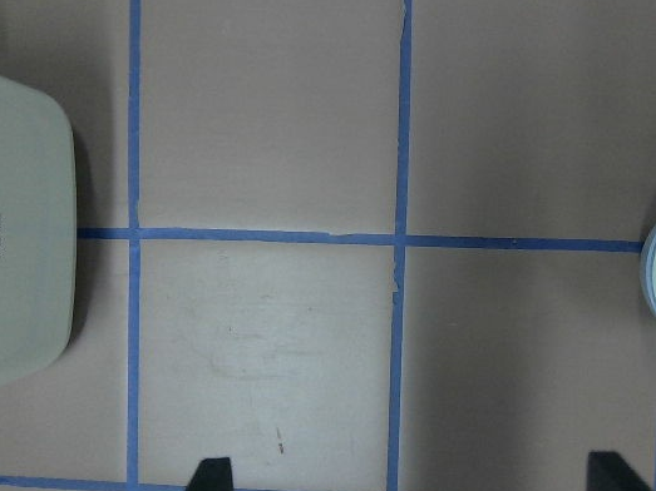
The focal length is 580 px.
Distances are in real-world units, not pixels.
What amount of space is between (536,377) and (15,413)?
478mm

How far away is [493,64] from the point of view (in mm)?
501

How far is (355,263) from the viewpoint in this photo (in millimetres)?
518

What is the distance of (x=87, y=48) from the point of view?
1.746ft

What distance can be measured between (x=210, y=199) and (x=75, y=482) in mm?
293

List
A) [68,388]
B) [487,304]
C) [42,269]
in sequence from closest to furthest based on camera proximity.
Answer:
[42,269] < [487,304] < [68,388]

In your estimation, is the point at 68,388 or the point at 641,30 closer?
the point at 641,30

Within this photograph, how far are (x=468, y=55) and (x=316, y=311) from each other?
10.26 inches

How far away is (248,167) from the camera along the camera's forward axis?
523 millimetres

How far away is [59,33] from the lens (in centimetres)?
53.4

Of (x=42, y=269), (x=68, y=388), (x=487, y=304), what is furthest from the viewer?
(x=68, y=388)

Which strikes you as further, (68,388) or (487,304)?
(68,388)

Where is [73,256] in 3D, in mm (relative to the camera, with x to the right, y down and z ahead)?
(-220, 9, 517)

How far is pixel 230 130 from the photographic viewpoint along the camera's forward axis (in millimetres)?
524

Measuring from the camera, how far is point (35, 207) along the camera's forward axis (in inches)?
18.29

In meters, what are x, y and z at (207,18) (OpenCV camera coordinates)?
(-0.105, -0.200, 0.522)

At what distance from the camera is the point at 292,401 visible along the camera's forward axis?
527 millimetres

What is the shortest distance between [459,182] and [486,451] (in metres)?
0.243

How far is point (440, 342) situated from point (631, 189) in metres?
0.214

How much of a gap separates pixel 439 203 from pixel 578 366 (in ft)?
0.626

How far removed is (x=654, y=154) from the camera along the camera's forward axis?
49.2 centimetres

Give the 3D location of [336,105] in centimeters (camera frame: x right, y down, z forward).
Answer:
(0.8, -12.3, 51.4)

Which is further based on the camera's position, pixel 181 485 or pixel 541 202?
pixel 181 485
